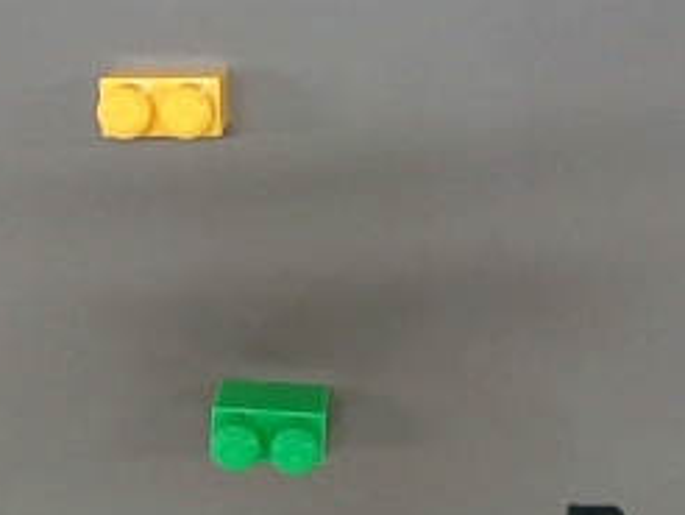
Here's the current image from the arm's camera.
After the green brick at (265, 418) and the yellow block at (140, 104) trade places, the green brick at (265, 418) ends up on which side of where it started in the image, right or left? Left.
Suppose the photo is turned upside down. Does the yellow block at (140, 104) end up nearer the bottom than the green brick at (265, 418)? Yes.
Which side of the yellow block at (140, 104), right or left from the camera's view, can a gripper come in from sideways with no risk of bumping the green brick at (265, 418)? Left.
